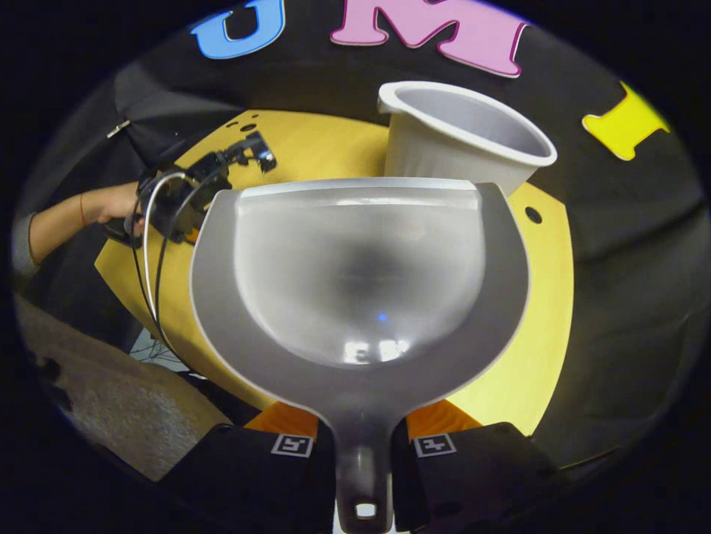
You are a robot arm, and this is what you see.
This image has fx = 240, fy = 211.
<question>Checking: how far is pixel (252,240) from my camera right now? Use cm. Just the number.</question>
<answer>14.1</answer>
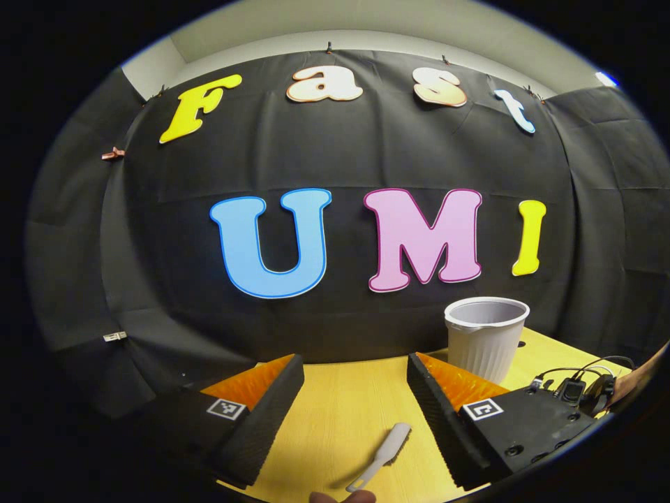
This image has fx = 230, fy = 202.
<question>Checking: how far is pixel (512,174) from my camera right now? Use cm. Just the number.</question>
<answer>48.6</answer>
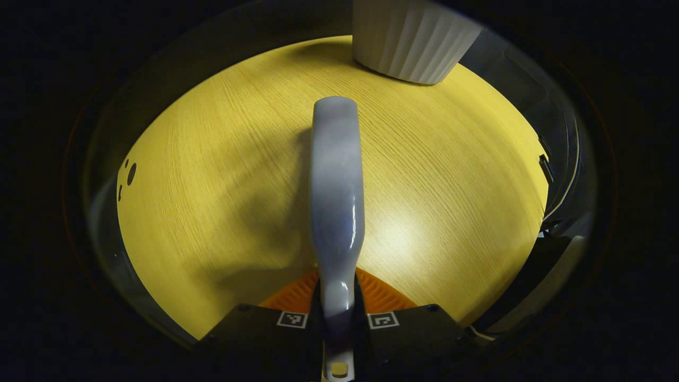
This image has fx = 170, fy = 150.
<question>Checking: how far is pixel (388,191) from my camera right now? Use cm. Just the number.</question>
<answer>15.3</answer>
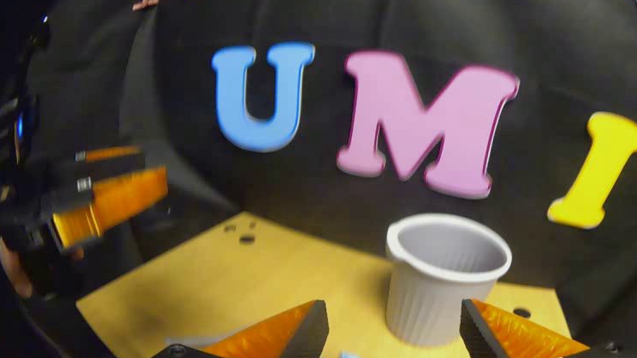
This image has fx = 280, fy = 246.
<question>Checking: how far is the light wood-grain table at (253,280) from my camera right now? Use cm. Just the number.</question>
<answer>68.6</answer>
